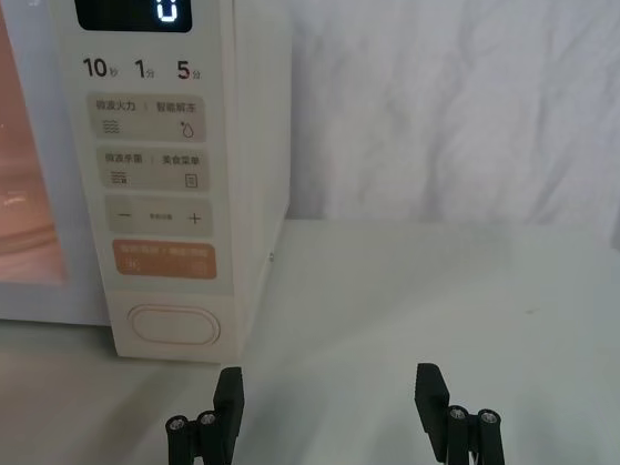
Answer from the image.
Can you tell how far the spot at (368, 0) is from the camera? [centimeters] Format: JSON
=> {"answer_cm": 50.3}
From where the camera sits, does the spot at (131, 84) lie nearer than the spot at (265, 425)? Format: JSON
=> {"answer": true}
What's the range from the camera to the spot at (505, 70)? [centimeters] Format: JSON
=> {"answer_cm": 53.1}
